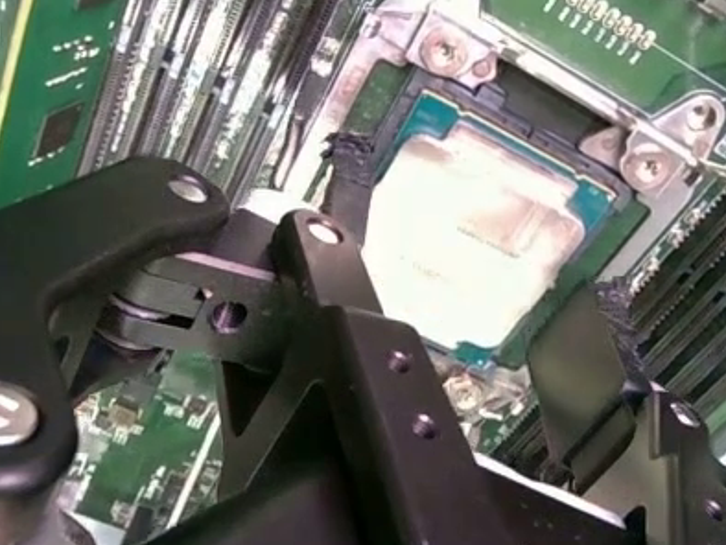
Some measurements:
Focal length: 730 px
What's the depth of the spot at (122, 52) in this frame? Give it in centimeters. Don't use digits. Fourteen centimetres
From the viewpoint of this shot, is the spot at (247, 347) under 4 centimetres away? No
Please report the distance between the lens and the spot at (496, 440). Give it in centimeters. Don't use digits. Nineteen centimetres
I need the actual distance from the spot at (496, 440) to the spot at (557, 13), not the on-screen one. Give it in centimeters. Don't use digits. Eleven centimetres
